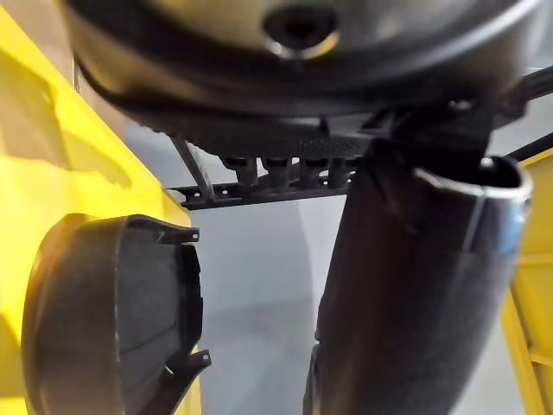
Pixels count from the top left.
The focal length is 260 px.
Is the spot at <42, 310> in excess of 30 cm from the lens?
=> No.
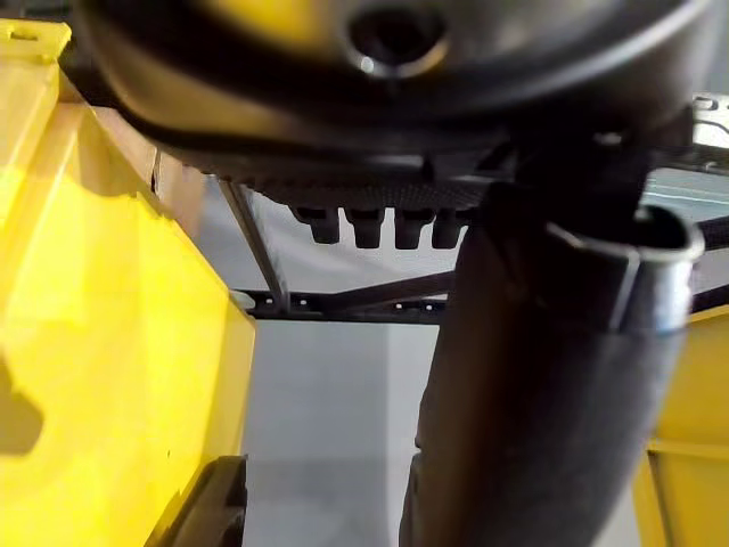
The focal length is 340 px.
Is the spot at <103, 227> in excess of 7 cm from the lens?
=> Yes.
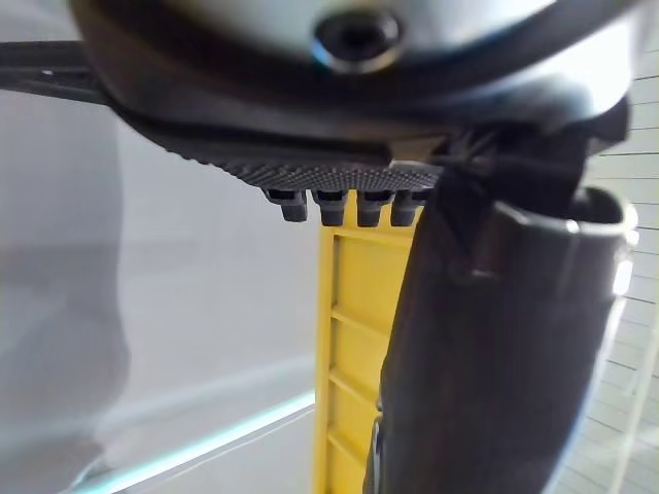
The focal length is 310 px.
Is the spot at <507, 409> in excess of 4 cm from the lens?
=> Yes.
